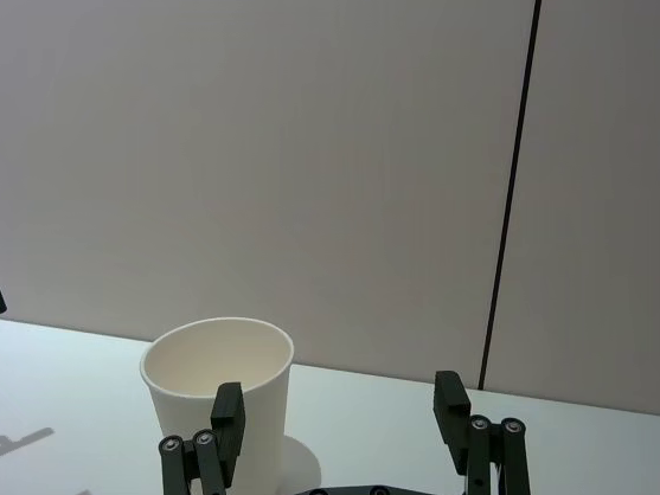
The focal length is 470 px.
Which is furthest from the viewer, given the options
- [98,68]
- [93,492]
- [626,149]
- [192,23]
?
[98,68]

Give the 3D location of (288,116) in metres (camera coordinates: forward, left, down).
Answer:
(0.386, 0.034, -0.108)

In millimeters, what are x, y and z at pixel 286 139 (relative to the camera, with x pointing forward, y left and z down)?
(393, 37, -91)

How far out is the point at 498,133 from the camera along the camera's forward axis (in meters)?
0.352

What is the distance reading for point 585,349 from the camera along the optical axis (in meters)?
0.387

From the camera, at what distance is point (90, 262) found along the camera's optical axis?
48.4 cm

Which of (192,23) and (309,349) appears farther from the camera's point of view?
(309,349)

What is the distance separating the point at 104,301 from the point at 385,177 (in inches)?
12.93

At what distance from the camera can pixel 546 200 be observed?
1.175 ft

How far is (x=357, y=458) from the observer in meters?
0.344

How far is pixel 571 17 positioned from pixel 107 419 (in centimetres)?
46.6

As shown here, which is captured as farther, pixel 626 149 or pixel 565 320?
pixel 565 320

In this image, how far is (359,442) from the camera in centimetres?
35.9

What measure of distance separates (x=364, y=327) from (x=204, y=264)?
0.165m

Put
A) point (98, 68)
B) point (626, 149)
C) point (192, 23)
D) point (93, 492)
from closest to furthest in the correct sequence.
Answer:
point (93, 492)
point (626, 149)
point (192, 23)
point (98, 68)

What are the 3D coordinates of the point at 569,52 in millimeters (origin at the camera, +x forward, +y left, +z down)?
(324, -166, -135)

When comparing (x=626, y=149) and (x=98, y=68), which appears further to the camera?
(x=98, y=68)

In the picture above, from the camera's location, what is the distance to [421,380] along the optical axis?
433 mm

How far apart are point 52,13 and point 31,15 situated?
0.023m

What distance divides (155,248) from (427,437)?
1.002 feet

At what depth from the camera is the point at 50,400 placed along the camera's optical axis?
0.403 metres

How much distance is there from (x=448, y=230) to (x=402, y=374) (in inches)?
5.80

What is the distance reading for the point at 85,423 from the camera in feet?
1.245
